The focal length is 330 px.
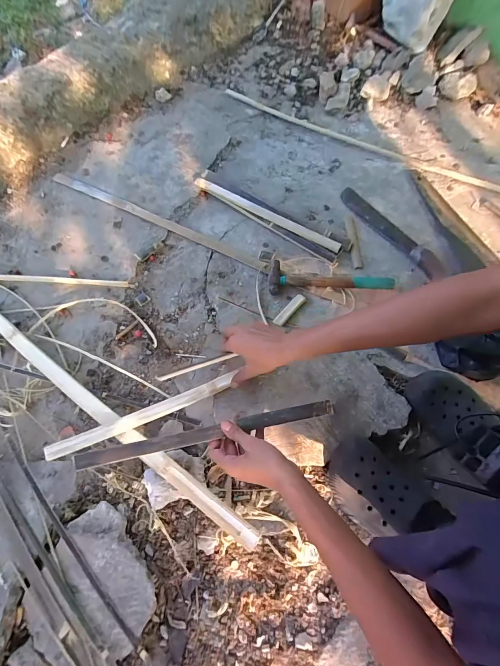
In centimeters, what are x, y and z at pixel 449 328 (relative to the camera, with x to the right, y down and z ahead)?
(24.0, -0.1, 39.5)

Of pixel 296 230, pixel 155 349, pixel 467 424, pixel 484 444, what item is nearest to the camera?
pixel 484 444

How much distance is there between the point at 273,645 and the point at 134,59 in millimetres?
1523

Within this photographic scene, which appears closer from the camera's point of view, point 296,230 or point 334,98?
point 296,230

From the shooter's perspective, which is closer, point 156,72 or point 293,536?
point 293,536

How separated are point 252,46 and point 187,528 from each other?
1491mm

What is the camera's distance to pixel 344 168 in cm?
98.2

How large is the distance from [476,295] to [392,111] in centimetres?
97.1

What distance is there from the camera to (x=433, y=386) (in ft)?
2.021

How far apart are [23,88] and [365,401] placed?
1240 mm

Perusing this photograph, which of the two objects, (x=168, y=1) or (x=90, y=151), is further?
(x=168, y=1)

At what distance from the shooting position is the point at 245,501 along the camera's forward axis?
56.6 cm

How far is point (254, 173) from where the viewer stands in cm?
98.4

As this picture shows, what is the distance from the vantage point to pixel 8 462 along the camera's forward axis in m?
0.605

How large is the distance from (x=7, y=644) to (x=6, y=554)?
0.129 metres

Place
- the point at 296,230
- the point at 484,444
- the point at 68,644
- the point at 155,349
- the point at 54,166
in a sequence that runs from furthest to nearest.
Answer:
1. the point at 54,166
2. the point at 296,230
3. the point at 155,349
4. the point at 68,644
5. the point at 484,444

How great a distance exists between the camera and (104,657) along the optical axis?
440 millimetres

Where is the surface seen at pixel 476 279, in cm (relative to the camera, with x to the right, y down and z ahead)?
(25.2, -5.5, 37.2)

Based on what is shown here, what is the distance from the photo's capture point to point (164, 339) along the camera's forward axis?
2.400ft

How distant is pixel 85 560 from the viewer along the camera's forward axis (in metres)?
0.501

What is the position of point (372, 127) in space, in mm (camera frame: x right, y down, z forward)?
(374, -612, 1070)

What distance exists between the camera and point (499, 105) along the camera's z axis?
108.8cm

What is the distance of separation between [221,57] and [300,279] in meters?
0.933
